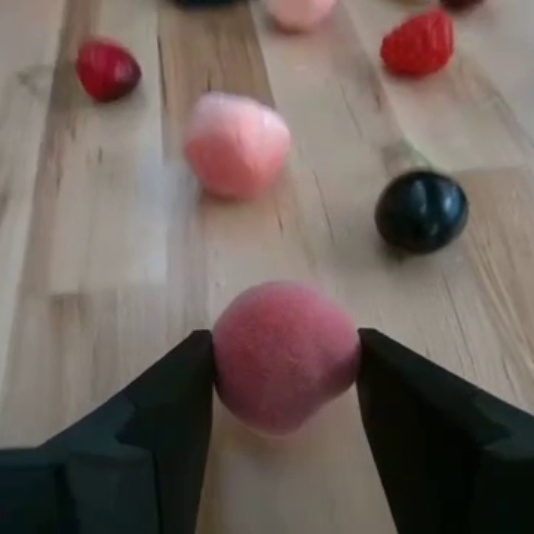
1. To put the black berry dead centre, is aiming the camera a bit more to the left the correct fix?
no
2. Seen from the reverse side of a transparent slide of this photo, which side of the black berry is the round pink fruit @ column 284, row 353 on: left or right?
right
